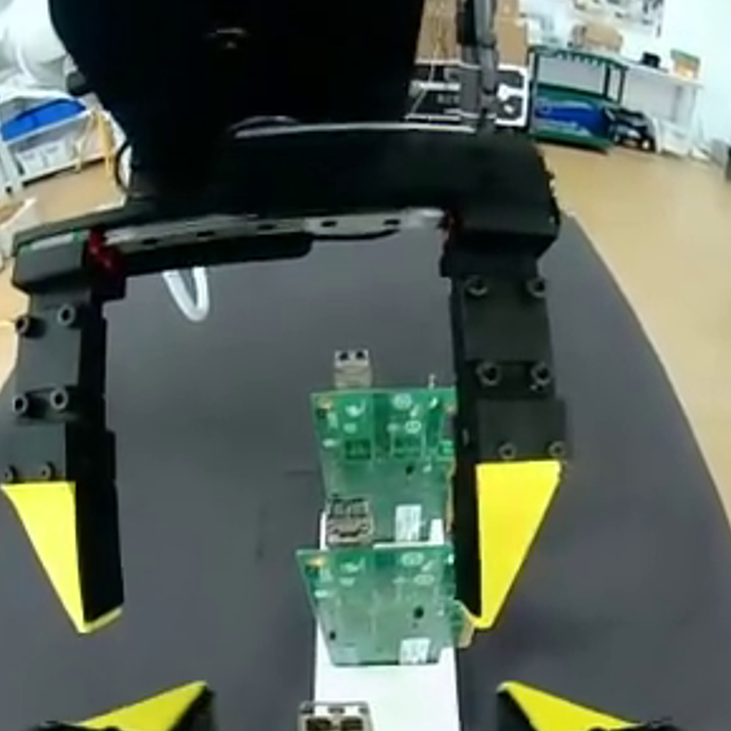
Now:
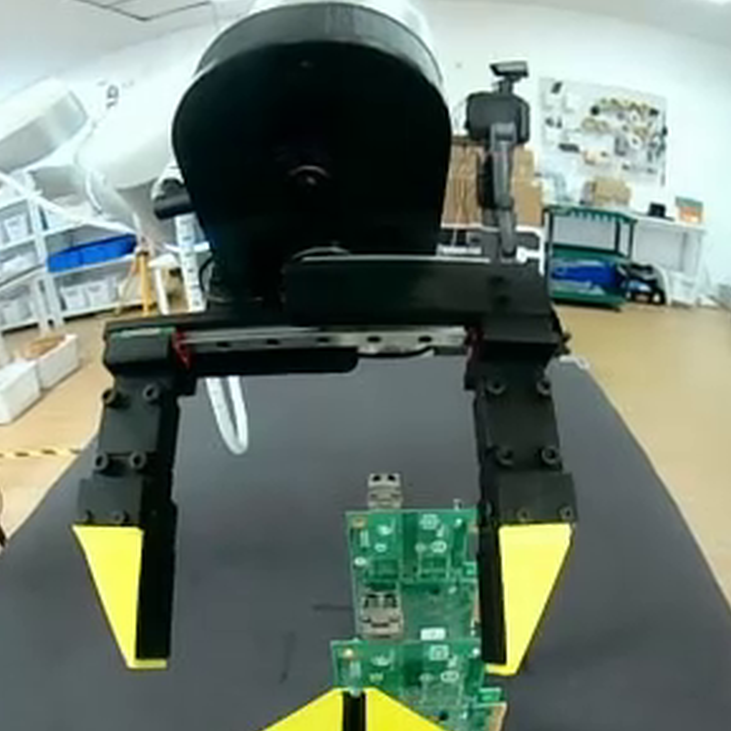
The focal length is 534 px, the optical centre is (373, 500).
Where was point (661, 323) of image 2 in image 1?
[650, 171]
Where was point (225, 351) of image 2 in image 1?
[153, 248]
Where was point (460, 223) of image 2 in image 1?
[437, 59]
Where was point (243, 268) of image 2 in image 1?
[162, 155]
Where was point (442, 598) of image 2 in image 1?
[417, 476]
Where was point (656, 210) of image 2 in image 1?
[650, 60]
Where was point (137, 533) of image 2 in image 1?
[67, 486]
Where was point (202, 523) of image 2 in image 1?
[166, 394]
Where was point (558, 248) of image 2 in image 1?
[543, 87]
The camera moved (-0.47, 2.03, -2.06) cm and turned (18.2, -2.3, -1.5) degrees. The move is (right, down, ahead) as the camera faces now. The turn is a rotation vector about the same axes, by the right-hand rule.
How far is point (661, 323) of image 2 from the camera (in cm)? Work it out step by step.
Match in image 1: (650, 171)
Lens distortion: too large to triangulate
Estimated depth ≈ 314.9 cm
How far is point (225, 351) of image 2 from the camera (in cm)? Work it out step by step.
Match in image 1: (153, 248)
Lens distortion: too large to triangulate
Estimated depth ≈ 15.6 cm
